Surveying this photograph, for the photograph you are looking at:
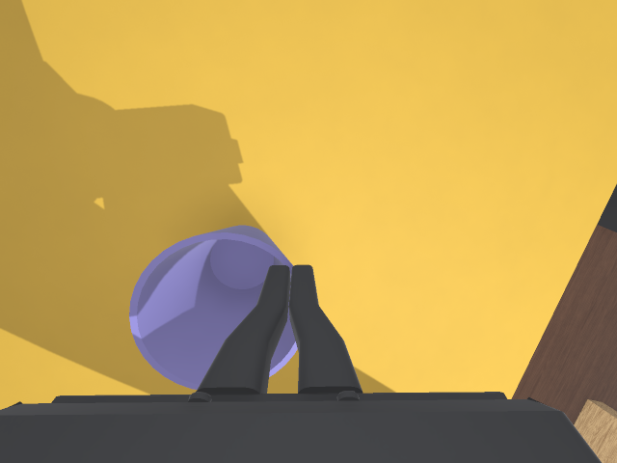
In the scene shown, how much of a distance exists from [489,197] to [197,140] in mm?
253

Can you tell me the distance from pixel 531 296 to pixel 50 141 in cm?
43.2

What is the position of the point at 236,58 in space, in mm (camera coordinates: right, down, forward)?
(-51, -122, 180)

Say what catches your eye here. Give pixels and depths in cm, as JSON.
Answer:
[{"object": "cup", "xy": [202, 301], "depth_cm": 17.0}]

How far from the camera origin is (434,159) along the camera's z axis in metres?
0.22

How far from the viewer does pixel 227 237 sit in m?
0.11

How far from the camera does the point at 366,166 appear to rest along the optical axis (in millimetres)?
209

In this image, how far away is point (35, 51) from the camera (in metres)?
0.16

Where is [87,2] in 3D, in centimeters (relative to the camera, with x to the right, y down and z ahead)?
(-14.0, -14.5, 16.1)

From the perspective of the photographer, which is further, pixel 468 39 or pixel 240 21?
pixel 468 39

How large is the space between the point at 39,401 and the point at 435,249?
0.35 m

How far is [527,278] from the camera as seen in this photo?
255mm

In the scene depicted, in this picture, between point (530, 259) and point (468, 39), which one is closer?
point (468, 39)

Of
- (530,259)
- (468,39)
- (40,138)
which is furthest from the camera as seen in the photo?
(530,259)

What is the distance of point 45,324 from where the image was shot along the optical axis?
0.632 ft

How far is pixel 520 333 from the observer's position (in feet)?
0.88

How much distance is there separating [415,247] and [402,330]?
0.08 metres

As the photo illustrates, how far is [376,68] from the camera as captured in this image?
0.20 meters
